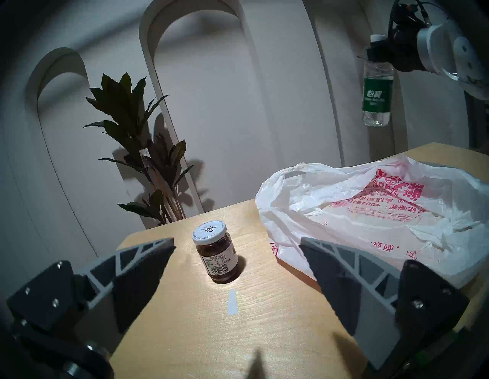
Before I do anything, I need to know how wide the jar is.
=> approximately 5.3 centimetres
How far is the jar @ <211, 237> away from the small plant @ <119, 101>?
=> approximately 117.8 centimetres
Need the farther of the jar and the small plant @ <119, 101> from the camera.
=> the small plant
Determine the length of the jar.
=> approximately 10.3 centimetres
